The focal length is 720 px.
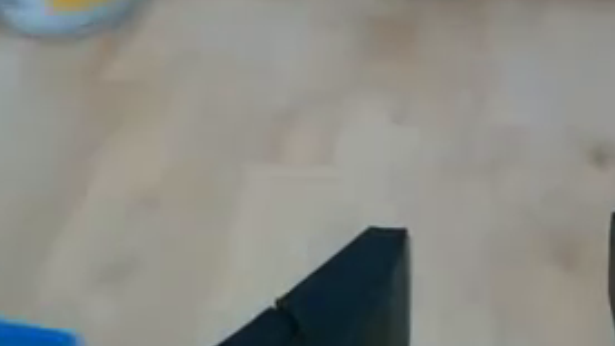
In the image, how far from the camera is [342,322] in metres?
0.07

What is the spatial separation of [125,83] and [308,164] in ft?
0.51

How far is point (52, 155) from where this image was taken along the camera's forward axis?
47.2 cm

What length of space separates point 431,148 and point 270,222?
0.11 meters

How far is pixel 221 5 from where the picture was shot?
1.902ft

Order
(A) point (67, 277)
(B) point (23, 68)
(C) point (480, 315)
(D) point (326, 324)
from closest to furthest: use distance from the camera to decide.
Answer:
(D) point (326, 324) < (C) point (480, 315) < (A) point (67, 277) < (B) point (23, 68)

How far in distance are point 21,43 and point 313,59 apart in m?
0.21

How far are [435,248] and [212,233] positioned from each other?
0.12 meters

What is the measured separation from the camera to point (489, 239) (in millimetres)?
384

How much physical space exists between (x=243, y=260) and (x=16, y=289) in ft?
0.37

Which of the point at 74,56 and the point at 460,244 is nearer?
the point at 460,244

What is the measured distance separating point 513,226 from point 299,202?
0.12 m

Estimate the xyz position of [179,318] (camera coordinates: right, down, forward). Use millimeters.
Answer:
(-60, 70, 375)

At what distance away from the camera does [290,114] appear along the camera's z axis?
477 millimetres

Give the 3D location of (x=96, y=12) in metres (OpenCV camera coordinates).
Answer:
(-0.153, -0.120, 0.563)

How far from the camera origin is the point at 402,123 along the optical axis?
1.505 feet

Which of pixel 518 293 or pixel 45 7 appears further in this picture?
pixel 45 7

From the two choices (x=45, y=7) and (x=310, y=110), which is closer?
(x=310, y=110)

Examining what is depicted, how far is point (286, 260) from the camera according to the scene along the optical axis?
1.289 ft

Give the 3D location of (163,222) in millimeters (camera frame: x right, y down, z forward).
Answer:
(-77, 26, 422)

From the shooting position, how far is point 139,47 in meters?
0.55

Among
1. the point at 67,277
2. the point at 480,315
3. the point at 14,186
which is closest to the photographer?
the point at 480,315

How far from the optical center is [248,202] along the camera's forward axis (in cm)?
42.5
